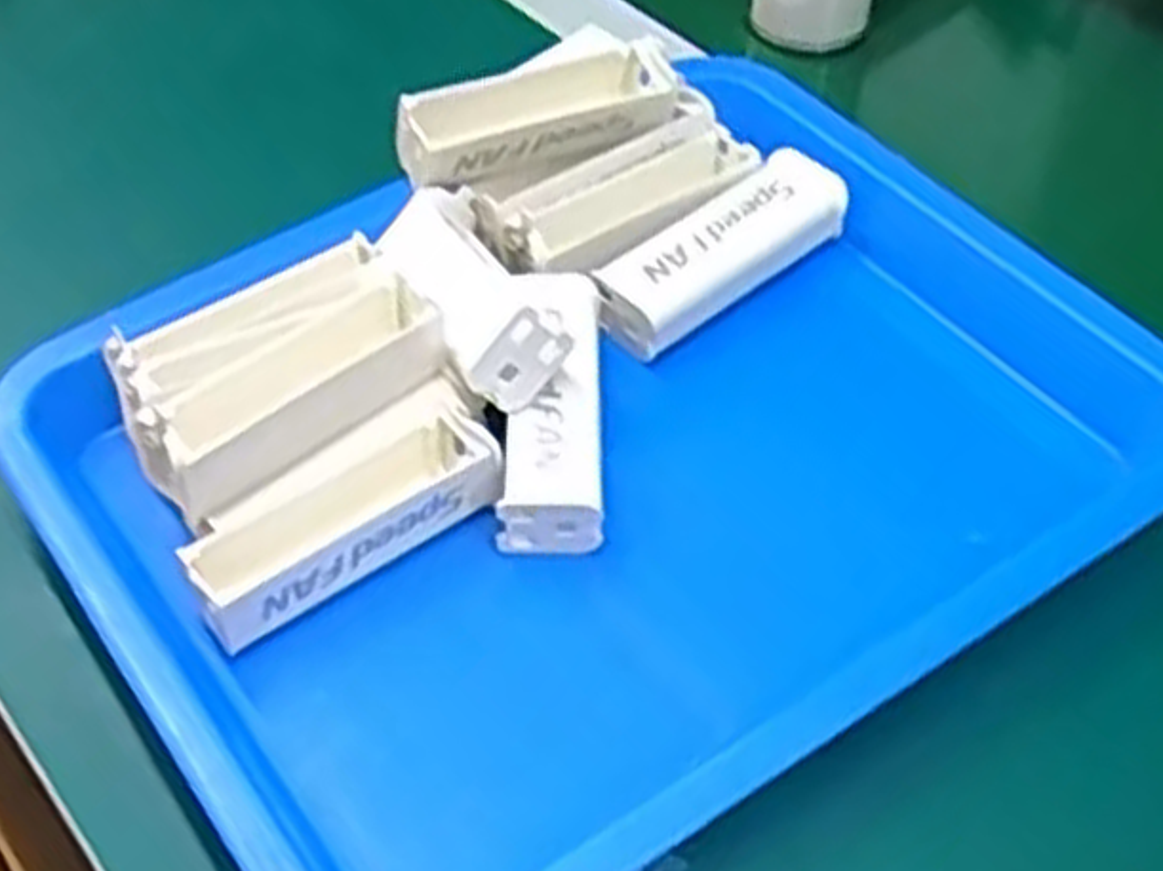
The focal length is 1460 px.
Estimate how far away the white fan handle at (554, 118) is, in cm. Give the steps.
Opposite edges: (399, 162), (668, 64)
Physical span ≈ 10.5 cm
Apparent span = √((668 − 399)² + (162 − 64)²) = 286 px
Distance = focal length × physical span ÷ apparent span = 1460 × 10.5 ÷ 286 = 53.6 cm
